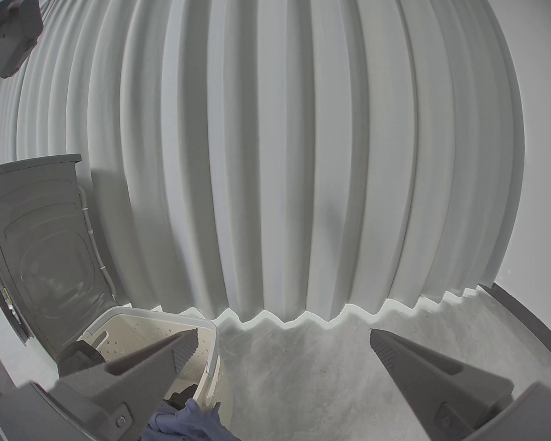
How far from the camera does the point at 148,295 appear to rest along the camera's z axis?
81.5 cm

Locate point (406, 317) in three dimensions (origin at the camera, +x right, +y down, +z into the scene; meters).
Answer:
(0.678, 0.485, 0.739)

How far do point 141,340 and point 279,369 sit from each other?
1.627ft

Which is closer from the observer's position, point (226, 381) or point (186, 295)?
point (226, 381)

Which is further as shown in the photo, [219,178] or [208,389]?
[219,178]

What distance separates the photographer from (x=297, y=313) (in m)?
0.79

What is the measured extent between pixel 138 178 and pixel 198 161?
0.858 ft

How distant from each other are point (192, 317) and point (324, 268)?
0.52 meters

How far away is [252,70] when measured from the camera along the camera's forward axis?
1.849ft

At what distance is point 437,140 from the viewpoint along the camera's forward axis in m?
0.57

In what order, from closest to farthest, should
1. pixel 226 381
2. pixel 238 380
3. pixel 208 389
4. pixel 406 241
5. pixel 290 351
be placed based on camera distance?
1. pixel 208 389
2. pixel 226 381
3. pixel 238 380
4. pixel 290 351
5. pixel 406 241

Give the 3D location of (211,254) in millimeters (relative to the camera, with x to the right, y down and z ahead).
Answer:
(-270, 140, 739)

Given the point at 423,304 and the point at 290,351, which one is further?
the point at 423,304

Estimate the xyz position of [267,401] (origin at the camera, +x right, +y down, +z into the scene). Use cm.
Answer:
(-3.1, 58.7, 43.5)

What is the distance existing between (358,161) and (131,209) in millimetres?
877

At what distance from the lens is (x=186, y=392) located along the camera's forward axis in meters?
0.41

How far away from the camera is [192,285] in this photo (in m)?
0.78

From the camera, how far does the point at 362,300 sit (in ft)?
2.60

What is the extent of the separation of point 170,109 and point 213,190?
1.147ft

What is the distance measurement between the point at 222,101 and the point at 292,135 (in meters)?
0.26

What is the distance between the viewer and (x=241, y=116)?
0.58m

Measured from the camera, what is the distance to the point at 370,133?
63.5cm

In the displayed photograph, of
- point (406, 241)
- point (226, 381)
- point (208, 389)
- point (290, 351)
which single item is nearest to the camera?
point (208, 389)
